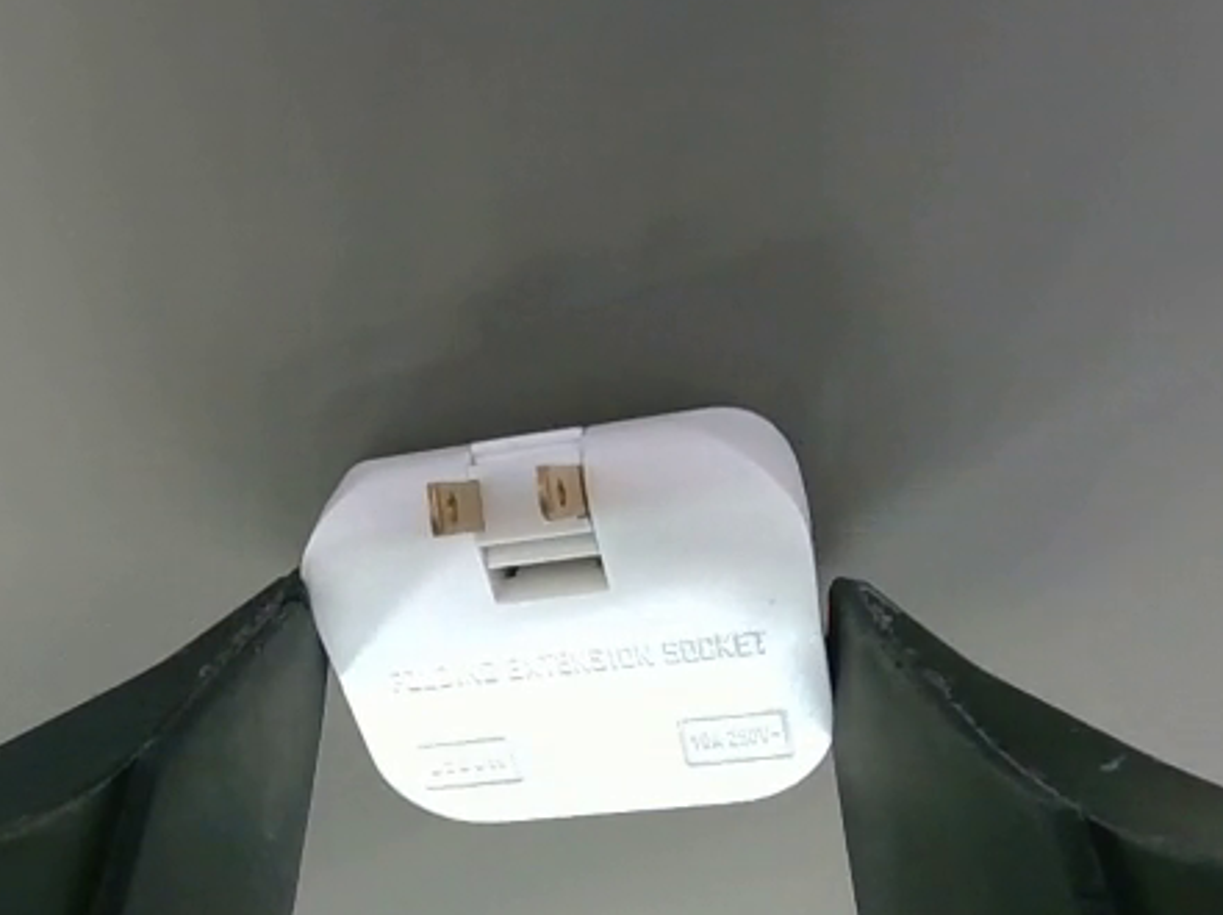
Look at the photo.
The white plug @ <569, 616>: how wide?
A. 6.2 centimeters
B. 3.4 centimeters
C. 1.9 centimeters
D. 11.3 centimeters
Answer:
A. 6.2 centimeters
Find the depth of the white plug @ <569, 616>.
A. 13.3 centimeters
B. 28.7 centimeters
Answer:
A. 13.3 centimeters
